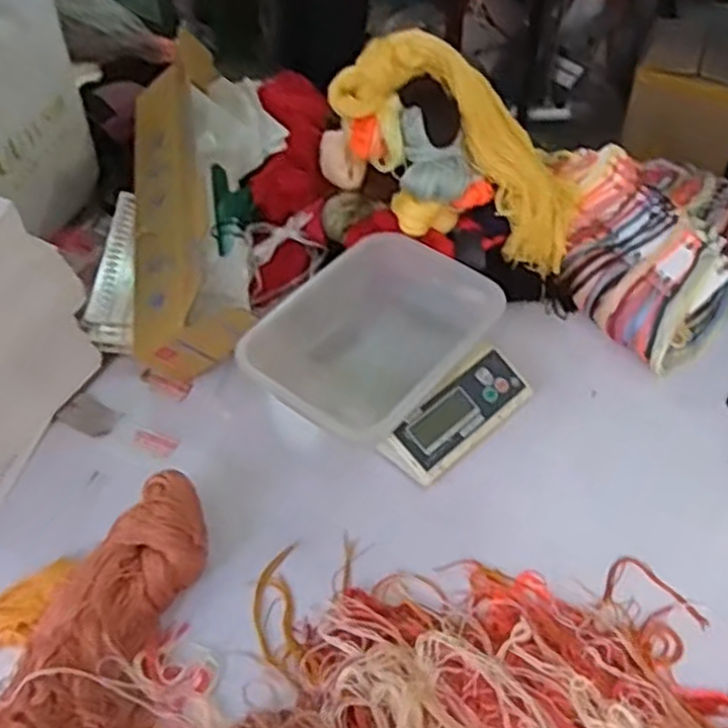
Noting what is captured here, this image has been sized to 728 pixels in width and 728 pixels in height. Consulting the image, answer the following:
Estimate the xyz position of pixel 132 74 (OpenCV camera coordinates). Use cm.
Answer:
(-38.3, -48.3, 143.7)

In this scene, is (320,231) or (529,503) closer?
(529,503)

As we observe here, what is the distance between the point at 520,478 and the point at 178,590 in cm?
40.5

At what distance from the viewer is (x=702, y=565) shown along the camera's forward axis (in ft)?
2.662

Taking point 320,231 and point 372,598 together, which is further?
point 320,231

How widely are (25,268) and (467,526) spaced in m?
0.552

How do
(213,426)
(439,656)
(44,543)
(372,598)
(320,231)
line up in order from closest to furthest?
(439,656) → (372,598) → (44,543) → (213,426) → (320,231)

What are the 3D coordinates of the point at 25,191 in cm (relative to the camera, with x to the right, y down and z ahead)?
(-41.0, -20.5, 104.6)

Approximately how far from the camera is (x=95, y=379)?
1.006m

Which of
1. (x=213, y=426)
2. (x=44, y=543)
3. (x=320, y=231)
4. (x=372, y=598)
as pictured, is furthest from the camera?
(x=320, y=231)

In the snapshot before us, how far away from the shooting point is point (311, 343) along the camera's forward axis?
927mm

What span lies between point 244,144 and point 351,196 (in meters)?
0.186

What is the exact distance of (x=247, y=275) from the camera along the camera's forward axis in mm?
1032

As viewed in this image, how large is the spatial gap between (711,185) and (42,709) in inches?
43.25

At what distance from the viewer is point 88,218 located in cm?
120.5

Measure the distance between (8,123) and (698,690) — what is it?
3.332ft

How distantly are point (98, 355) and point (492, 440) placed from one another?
49.9 cm

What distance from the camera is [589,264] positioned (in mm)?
1013

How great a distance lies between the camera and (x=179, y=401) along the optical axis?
0.985 meters

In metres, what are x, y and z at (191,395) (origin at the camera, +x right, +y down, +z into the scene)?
(-0.211, 0.046, 1.003)

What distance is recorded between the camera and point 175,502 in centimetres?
81.3

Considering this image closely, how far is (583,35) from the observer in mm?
2552

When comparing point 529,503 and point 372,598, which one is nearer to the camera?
point 372,598
